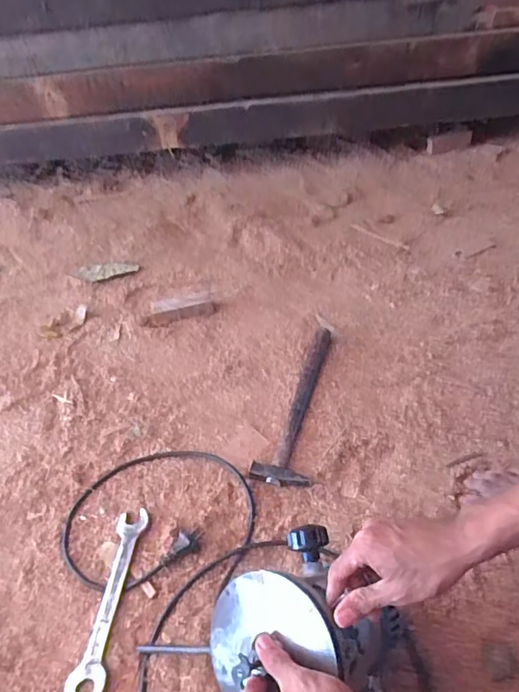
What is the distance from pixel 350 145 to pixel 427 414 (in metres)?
0.80

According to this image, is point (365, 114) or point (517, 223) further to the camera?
point (365, 114)

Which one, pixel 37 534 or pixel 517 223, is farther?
pixel 517 223

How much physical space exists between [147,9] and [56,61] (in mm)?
236

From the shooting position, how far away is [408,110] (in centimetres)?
123.2

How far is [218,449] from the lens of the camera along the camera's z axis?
30.27 inches

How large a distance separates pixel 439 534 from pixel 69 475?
1.887ft

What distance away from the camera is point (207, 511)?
70.0 centimetres

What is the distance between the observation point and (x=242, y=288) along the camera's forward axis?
1035 millimetres

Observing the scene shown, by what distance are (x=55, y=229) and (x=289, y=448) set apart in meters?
0.82

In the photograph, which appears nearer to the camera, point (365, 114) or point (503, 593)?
point (503, 593)

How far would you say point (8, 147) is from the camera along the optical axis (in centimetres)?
136.4

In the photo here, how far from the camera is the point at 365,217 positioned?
1.17m

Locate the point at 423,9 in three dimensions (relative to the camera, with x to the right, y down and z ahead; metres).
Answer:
(0.329, -0.650, 1.103)

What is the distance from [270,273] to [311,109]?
0.44 metres

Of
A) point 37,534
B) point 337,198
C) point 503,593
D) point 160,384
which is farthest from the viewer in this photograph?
point 337,198

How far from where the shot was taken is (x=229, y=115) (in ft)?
4.14

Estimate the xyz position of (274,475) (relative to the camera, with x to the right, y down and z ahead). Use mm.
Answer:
(22, 187, 716)

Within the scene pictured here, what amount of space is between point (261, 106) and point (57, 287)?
0.60 m

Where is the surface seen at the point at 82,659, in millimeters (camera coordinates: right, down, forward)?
(-211, 375, 581)

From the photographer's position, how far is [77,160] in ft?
4.60

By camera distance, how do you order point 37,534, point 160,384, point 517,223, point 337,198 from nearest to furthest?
point 37,534 → point 160,384 → point 517,223 → point 337,198

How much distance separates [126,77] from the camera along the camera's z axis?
1.19 metres
